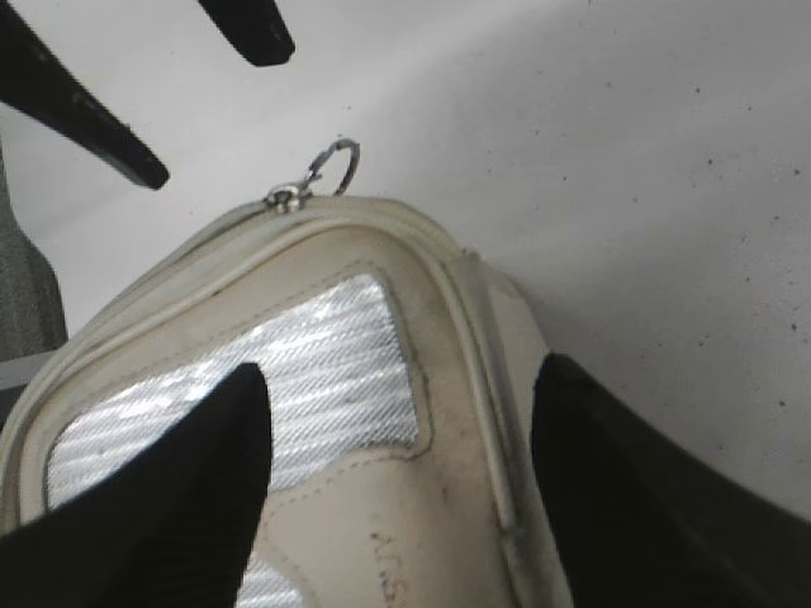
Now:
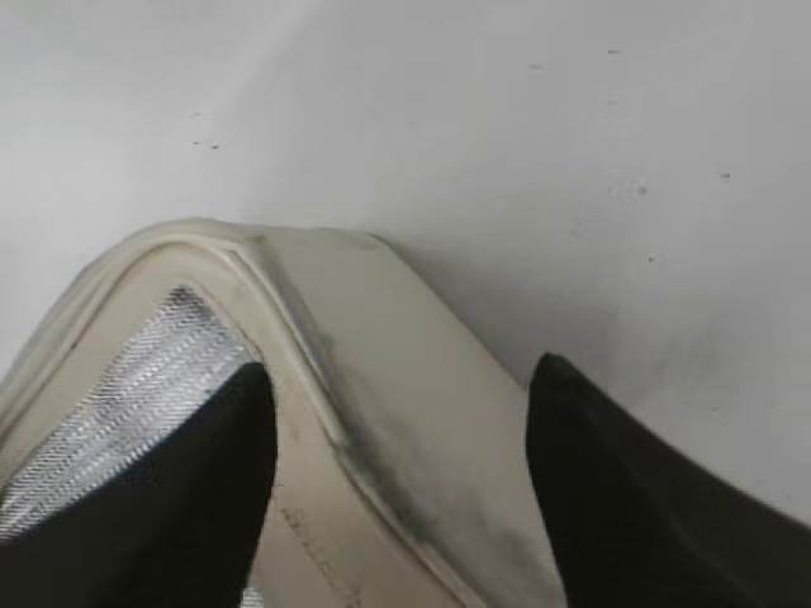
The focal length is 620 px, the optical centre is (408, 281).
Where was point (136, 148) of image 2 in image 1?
[285, 110]
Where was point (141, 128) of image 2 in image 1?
[297, 93]
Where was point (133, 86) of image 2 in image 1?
[304, 51]
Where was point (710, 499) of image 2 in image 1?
on the gripper
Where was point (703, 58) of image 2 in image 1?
out of view
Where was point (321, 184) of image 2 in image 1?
[460, 197]
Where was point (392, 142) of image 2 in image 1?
[549, 177]
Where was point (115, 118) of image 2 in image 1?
[276, 76]
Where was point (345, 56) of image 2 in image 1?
[526, 79]
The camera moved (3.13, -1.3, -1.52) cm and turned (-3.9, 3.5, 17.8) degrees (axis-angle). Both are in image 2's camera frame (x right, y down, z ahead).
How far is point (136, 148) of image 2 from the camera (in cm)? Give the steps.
In image 1: (285, 110)
Lens distortion: small
Without the rotation = (285, 110) rotated by (3.9, -3.5, -17.8) degrees = (188, 115)
Parallax in x = 188 - 136 = 52 px
Pixels from centre = 188 - 408 = -220 px
Depth = (focal length × move right - pixels from centre × move ahead) / parallax = (620 × 3.13 - (-220) × (-1.52)) / 52 = (1940.6 - 334.4) / 52 = 1606.2 / 52 = 30.9 cm
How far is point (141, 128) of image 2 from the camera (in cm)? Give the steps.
In image 1: (297, 93)
Lens distortion: small
Without the rotation = (297, 93) rotated by (3.9, -3.5, -17.8) degrees = (194, 94)
Parallax in x = 194 - 141 = 53 px
Pixels from centre = 194 - 408 = -214 px
Depth = (focal length × move right - pixels from centre × move ahead) / parallax = (620 × 3.13 - (-214) × (-1.52)) / 53 = (1940.6 - 325.28) / 53 = 1615.32 / 53 = 30.5 cm
